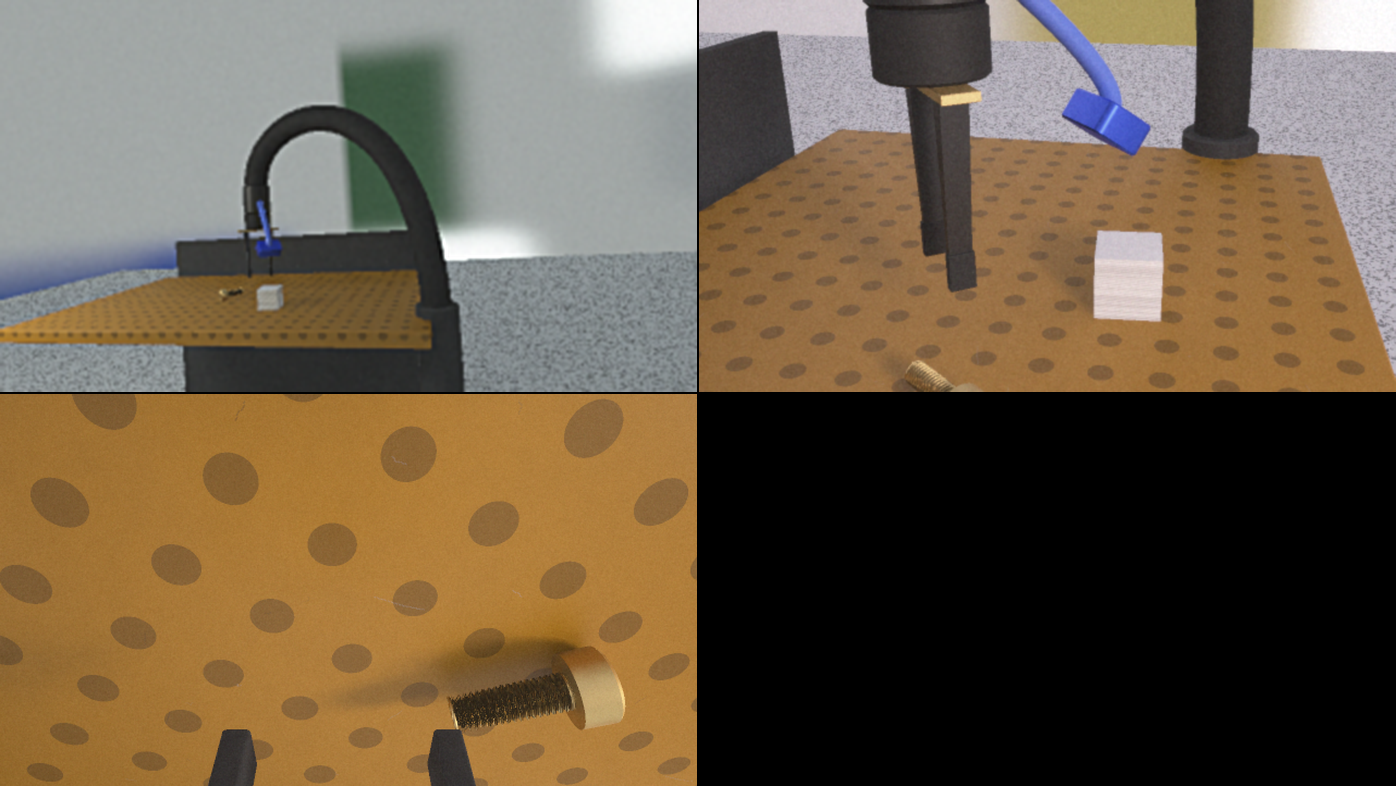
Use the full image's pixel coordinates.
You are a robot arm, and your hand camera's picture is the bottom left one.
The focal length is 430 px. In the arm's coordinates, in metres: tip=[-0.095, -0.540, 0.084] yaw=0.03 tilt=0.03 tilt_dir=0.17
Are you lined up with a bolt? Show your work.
Bolt: at (568, 689)
Where the gripper would land: (339, 623)
Gap right in the image ~ 0.087 m
Gap up in the image ~ -0.019 m
Image right, in the arm's axes = (cos(yaw), sin(yaw)) = (cos(0.03), sin(0.03)) = (1.000, 0.030)
Image up, in the arm's axes = (-sin(yaw), cos(yaw)) = (-0.030, 1.000)
Move = gap right * image right + gap up * image up = 0.087 * (1.000, 0.030) + (-0.019) * (-0.030, 1.000) = (0.088, -0.016) m
Goal = tip + move = (-0.095, -0.540) + (0.088, -0.016) = (-0.007, -0.556) m
Length of the move = sqrt(0.088**2 + (-0.016)**2) = 0.089 m
Lined up (within 0.02 m)? 0.089 >= 0.02, so no
